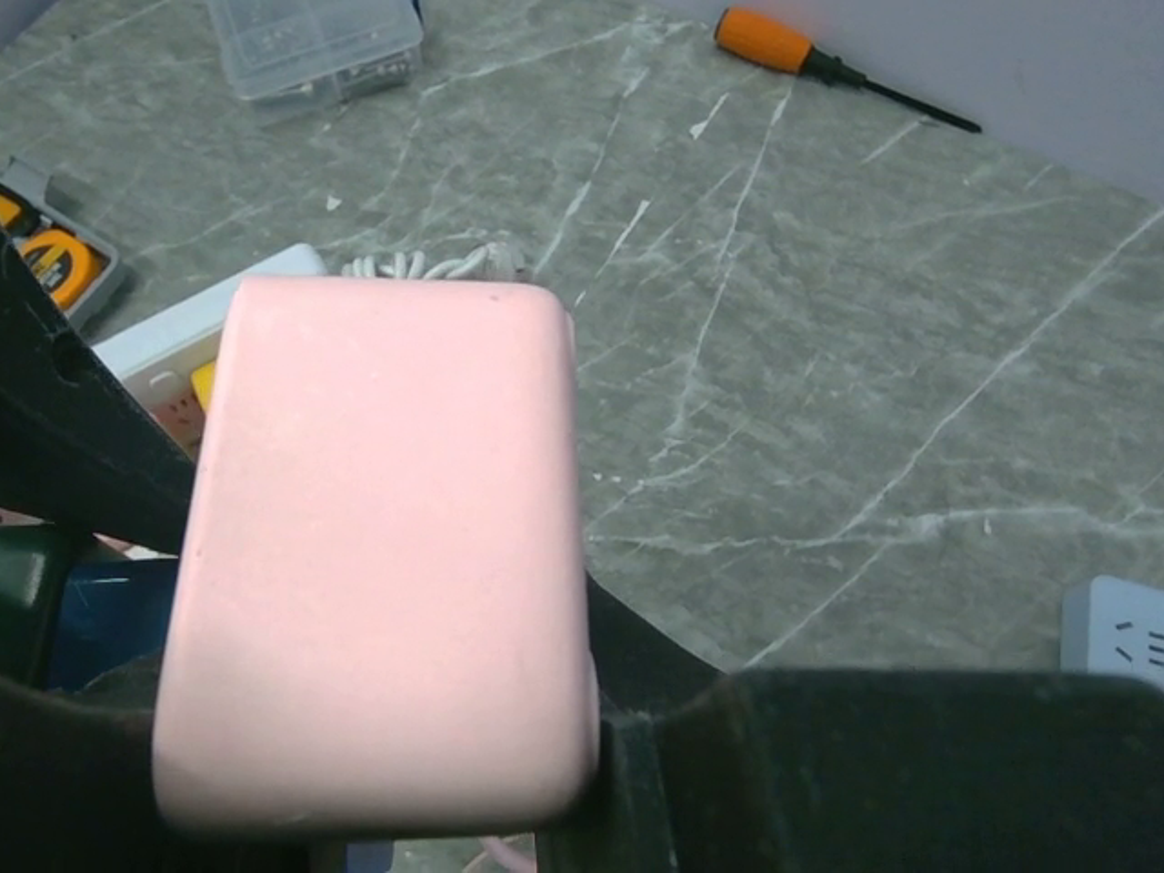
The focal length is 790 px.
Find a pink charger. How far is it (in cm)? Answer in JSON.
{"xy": [431, 373], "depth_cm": 6.8}
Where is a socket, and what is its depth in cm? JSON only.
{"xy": [1128, 637], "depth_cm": 36.6}
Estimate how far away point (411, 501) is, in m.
0.06
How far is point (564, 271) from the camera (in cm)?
49.8
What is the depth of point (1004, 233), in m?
0.49
